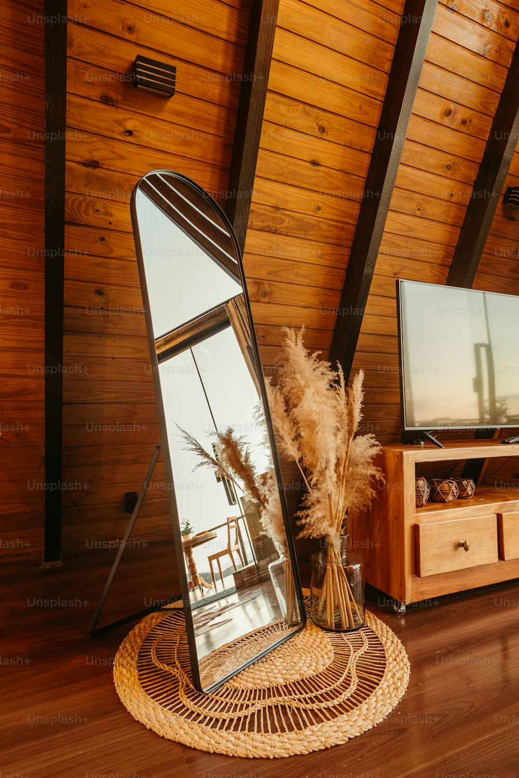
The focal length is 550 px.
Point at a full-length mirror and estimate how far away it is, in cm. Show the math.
Pixel: (213, 431)
Endpoints: (174, 174), (248, 661)
Apparent span = sqrt((248 - 174)^2 + (661 - 174)^2) = 493 px
Real span ≈ 168.9 cm
Distance = focal length * real span / apparent span = 550 * 168.9 / 493 = 188.4 cm
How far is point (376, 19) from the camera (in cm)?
233.5
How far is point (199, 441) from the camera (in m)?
1.806
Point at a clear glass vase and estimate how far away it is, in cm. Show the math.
Pixel: (337, 586)
Endpoints: (335, 535), (339, 630)
Apparent span = sqrt((339 - 335)^2 + (630 - 535)^2) = 95 px
Real span ≈ 34.9 cm
Distance = focal length * real span / apparent span = 550 * 34.9 / 95 = 202.1 cm
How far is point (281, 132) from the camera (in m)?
2.357
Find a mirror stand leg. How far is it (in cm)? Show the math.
Pixel: (121, 552)
Endpoints: (94, 636), (158, 443)
Apparent span = sqrt((158 - 94)^2 + (636 - 443)^2) = 203 px
Real span ≈ 72.9 cm
Distance = focal length * real span / apparent span = 550 * 72.9 / 203 = 197.5 cm
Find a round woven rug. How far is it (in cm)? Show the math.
Pixel: (265, 690)
Endpoints: (118, 690), (405, 688)
Apparent span = sqrt((405 - 118)^2 + (690 - 688)^2) = 287 px
Real span ≈ 87.6 cm
Distance = focal length * real span / apparent span = 550 * 87.6 / 287 = 167.9 cm
